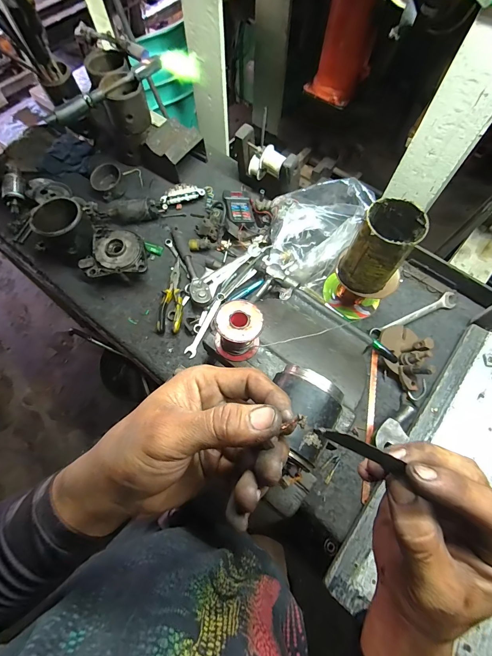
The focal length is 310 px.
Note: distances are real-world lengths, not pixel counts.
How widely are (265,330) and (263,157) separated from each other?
514 millimetres

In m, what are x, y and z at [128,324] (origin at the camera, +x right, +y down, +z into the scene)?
(-0.264, -0.007, 0.705)

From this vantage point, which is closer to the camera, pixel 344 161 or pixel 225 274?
pixel 225 274

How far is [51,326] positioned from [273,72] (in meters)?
1.496

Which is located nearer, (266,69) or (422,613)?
(422,613)

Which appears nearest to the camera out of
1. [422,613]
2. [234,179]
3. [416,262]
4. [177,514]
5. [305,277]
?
[422,613]

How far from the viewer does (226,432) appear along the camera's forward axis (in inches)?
6.77

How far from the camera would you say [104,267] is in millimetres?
690

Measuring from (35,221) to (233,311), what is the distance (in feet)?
2.009

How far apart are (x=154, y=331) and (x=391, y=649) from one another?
0.605m

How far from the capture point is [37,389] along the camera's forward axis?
5.058ft

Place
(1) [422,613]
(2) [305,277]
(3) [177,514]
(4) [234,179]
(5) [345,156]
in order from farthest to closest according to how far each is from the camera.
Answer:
(5) [345,156] > (4) [234,179] > (2) [305,277] > (3) [177,514] > (1) [422,613]

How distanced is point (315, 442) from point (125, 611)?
0.203 metres

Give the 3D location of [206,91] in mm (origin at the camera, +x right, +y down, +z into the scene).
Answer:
(-121, -721, 956)

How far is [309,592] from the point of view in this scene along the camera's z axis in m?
0.963

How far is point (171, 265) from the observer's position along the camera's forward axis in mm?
767

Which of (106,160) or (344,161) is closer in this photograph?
(106,160)

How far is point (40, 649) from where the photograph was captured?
204 millimetres

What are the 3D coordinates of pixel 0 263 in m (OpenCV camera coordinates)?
(-1.390, -0.366, 1.776)

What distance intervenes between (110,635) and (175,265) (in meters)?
0.645

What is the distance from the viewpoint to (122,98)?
0.652 meters

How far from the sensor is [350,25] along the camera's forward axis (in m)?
0.716

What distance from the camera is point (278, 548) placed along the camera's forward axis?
656 millimetres
